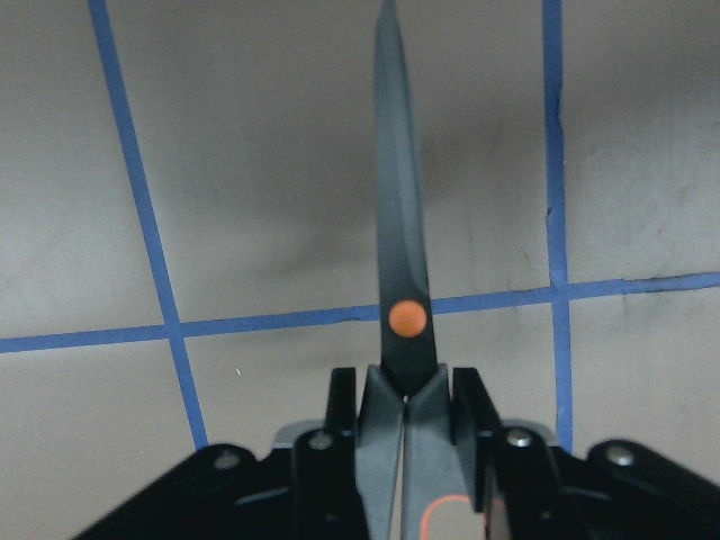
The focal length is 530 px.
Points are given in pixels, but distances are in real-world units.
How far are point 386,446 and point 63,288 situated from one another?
269 millimetres

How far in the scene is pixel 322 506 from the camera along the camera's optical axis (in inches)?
3.21

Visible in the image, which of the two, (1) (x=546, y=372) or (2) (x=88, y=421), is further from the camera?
(2) (x=88, y=421)

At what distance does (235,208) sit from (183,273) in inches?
2.11

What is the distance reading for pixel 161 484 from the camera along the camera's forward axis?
9.6 centimetres

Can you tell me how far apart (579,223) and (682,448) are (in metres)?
0.17

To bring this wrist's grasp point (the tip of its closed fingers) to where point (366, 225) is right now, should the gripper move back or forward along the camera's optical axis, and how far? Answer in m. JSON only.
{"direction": "forward", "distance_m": 0.149}

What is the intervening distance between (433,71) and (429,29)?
0.069ft

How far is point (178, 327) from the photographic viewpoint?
1.088 ft

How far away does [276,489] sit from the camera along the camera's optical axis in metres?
0.10

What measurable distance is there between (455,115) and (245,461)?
0.23 meters

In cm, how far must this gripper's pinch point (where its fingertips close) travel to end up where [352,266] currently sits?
16.2

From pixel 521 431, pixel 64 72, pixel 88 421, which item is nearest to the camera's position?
pixel 521 431

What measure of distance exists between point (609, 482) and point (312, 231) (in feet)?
0.76

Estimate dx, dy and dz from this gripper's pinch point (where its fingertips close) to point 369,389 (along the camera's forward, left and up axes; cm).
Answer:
(-1.3, 1.1, 0.5)

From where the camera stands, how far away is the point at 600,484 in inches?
3.99

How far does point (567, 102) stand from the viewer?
284mm

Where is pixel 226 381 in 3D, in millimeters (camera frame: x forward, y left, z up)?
(341, 92, -74)

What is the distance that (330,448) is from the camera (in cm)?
10.7

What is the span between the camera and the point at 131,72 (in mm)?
290

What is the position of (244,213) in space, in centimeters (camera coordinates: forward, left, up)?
(30.9, 7.3, 3.2)

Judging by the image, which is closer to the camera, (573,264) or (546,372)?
(573,264)

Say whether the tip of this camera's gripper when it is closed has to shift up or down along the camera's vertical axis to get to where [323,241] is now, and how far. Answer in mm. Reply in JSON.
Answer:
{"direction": "up", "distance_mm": 55}

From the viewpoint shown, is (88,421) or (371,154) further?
(88,421)

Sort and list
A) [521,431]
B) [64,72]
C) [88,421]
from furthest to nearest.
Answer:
[88,421] → [64,72] → [521,431]

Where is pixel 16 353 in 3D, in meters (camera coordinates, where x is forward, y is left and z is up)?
(0.343, 0.231, -0.056)

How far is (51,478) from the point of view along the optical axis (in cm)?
37.0
